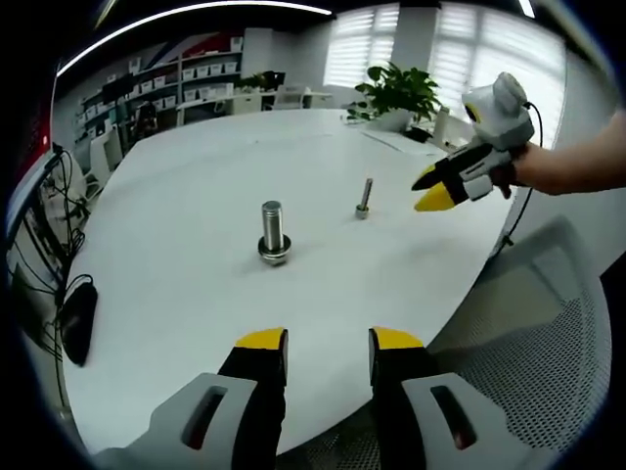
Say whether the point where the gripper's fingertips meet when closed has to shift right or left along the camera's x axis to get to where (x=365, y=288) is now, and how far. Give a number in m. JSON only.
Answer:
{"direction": "right", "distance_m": 0.045}

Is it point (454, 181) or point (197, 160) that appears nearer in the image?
point (454, 181)

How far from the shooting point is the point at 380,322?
183 mm

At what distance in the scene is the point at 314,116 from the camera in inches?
35.51

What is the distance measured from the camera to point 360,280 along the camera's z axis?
0.720ft

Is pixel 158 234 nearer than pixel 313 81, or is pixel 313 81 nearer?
pixel 158 234

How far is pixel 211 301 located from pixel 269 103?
10.689 feet

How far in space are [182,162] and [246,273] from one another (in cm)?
41.2

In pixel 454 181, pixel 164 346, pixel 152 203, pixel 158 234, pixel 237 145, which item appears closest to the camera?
pixel 164 346

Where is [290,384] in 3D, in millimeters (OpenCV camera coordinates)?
(-27, 116, 134)

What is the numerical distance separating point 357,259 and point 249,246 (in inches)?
5.08

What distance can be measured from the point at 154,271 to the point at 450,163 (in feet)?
1.31

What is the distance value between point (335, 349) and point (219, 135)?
0.71 meters

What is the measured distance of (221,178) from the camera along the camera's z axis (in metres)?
0.35

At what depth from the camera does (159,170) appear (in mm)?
373

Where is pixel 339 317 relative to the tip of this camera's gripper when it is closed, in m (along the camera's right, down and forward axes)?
(0.017, 0.024, 0.060)

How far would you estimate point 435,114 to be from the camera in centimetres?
89.0

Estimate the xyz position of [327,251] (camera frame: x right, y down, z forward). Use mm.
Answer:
(3, 15, 246)

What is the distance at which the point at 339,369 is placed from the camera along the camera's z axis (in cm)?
14.8

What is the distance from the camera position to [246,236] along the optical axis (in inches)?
9.79

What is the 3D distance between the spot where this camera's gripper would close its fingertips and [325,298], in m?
0.07

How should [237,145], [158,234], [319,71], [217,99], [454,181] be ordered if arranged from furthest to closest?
[319,71] → [217,99] → [237,145] → [158,234] → [454,181]

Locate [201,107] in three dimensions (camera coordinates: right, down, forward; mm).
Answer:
(-2751, -2904, 3302)

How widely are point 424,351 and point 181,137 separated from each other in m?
0.90

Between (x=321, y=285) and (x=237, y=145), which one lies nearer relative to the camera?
(x=321, y=285)

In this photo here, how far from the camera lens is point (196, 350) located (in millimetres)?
138

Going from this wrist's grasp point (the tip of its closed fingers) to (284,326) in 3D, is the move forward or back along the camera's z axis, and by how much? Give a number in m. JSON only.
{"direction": "forward", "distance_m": 0.047}
